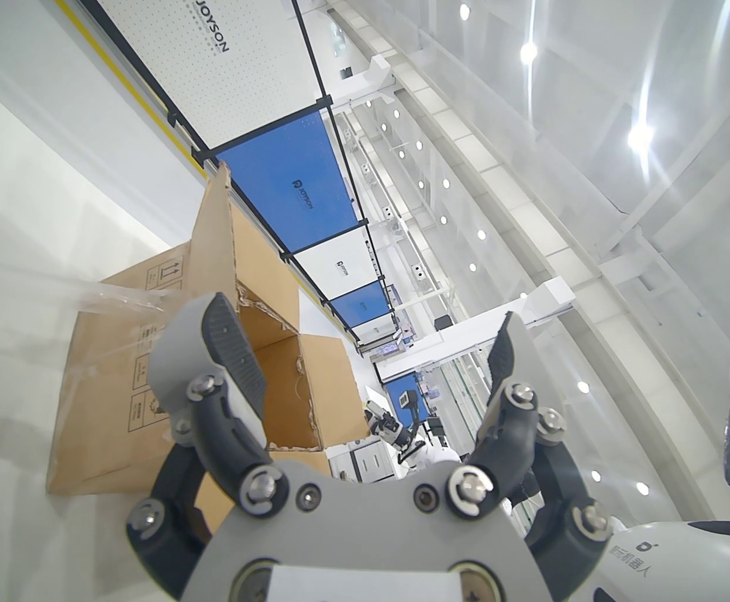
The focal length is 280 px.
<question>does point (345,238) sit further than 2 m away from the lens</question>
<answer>Yes.</answer>
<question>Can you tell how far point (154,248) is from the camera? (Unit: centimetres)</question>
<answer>The camera is 49.8 cm from point (154,248).</answer>
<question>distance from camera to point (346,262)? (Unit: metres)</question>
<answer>Looks like 3.940 m.</answer>
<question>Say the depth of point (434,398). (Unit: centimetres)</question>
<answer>Estimated at 643.9 cm.</answer>
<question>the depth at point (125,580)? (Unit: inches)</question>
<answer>It's roughly 10.0 in from the lens.</answer>
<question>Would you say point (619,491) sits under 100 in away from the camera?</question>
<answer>No.</answer>
